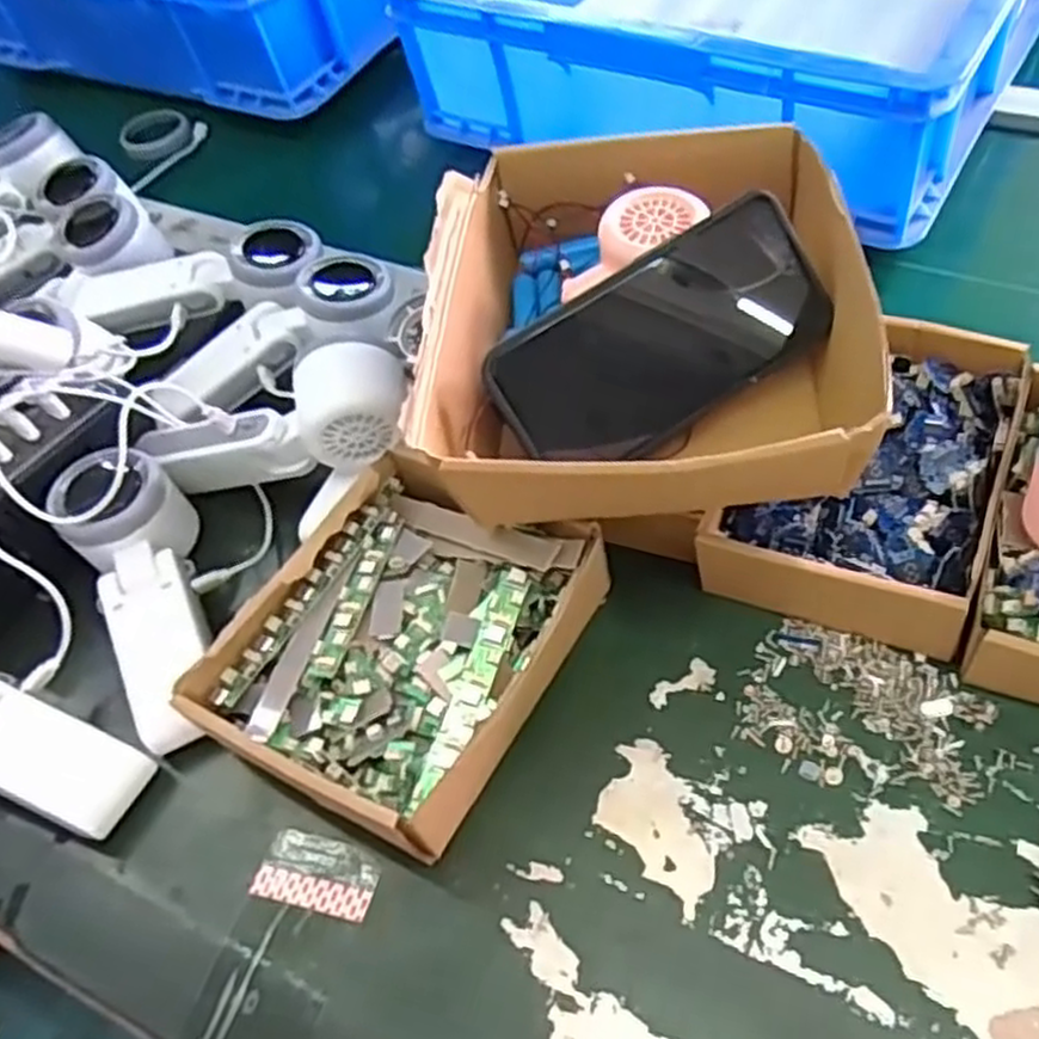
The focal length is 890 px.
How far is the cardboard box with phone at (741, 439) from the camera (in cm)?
45.2
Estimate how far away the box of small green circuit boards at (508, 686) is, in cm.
42.6
